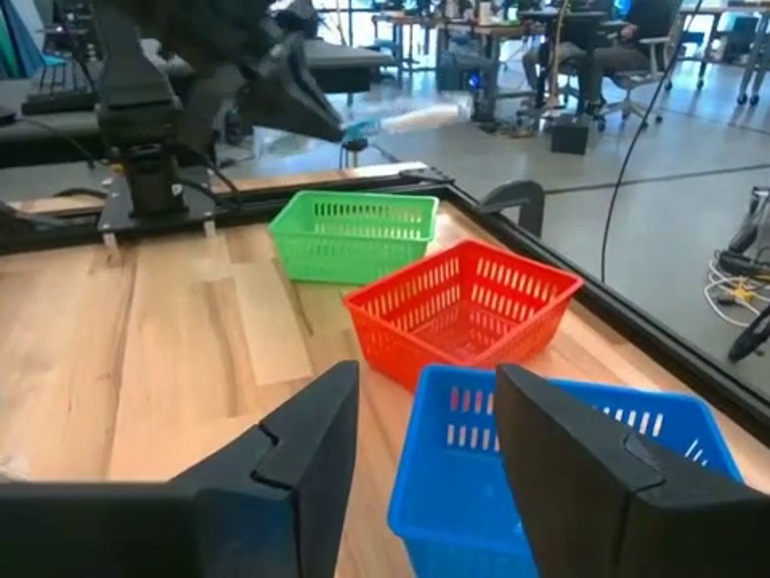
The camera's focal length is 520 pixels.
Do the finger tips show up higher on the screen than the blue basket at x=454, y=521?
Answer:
Yes.
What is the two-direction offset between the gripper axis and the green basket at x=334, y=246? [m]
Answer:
The gripper should go 0.061 meters left and 0.075 meters down.
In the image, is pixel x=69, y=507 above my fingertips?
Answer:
No.
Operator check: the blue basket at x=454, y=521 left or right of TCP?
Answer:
That's right.
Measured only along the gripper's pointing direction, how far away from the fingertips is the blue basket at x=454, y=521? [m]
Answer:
Something like 0.118 meters.
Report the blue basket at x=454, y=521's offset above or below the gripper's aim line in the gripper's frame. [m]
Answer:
The TCP, moving up or down in the tool frame to center on the blue basket at x=454, y=521, needs to go 0.154 meters down.
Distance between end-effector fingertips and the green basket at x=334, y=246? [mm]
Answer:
It's 380 millimeters.
